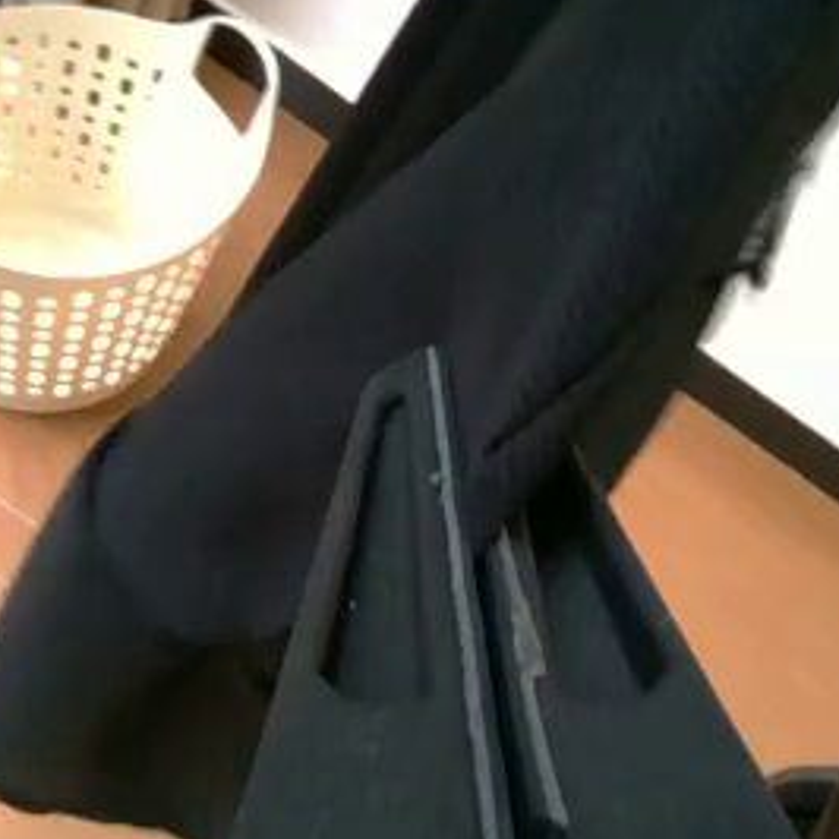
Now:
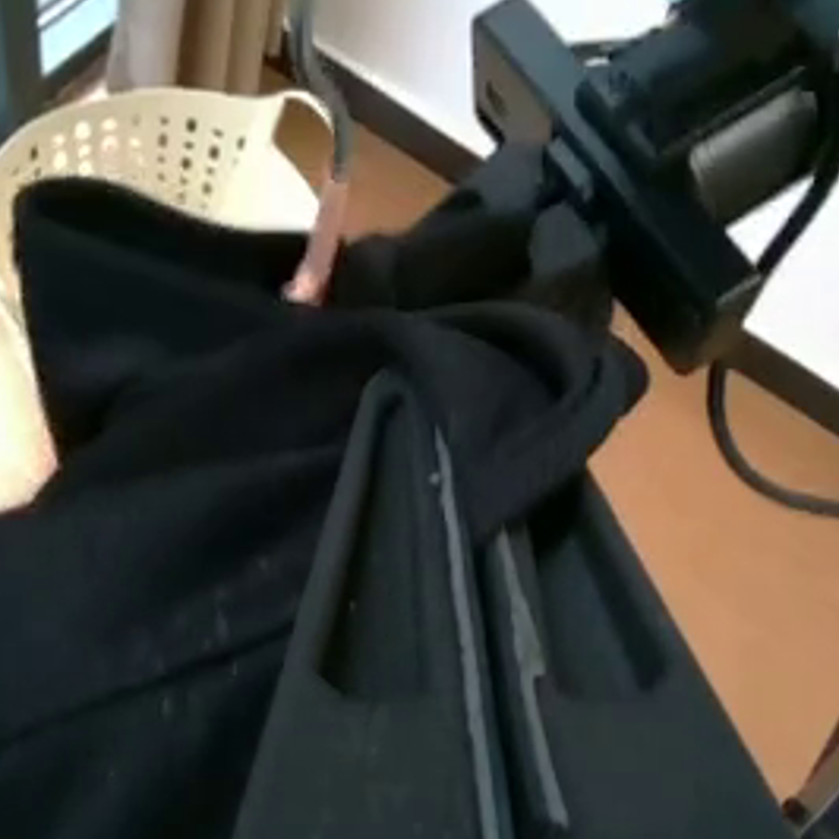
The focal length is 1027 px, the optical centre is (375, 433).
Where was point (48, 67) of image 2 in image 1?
out of view
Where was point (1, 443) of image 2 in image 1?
out of view
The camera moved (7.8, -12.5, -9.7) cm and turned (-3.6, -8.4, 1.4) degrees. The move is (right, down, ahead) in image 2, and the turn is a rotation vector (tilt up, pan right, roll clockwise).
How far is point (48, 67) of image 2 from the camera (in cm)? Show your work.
Same point in image 1: out of view, so can't triangulate
Depth ≈ 152.3 cm
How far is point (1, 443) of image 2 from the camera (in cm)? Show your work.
Same point in image 1: out of view, so can't triangulate
Depth ≈ 134.9 cm
